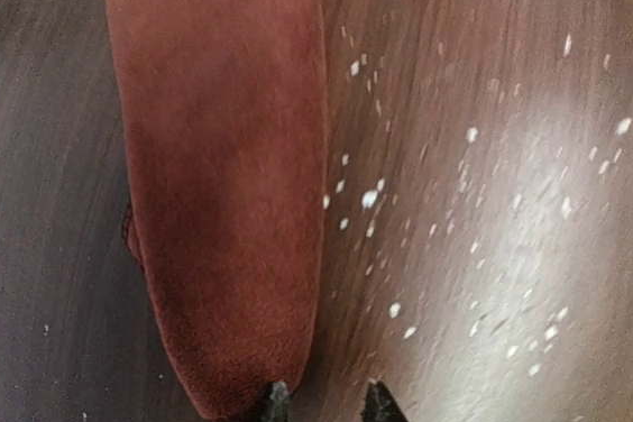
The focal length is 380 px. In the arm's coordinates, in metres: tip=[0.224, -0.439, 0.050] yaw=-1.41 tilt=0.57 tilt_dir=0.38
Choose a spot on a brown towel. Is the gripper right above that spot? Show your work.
Brown towel: pixel (214, 2)
Where the gripper would land: (338, 363)
Gap right in the image ≈ -0.045 m
Gap up in the image ≈ 0.136 m
Image right, in the arm's axes = (cos(yaw), sin(yaw)) = (cos(-1.41), sin(-1.41)) = (0.160, -0.987)
Image up, in the arm's axes = (-sin(yaw), cos(yaw)) = (0.987, 0.160)
Move = gap right × image right + gap up × image up = -0.045 × (0.160, -0.987) + 0.136 × (0.987, 0.160) = (0.127, 0.066) m
Goal = tip + move = (0.224, -0.439) + (0.127, 0.066) = (0.351, -0.373) m
Length of the move = √(0.127² + 0.066²) = 0.143 m
Lined up (within 0.02 m)? 0.143 ≥ 0.02, so no
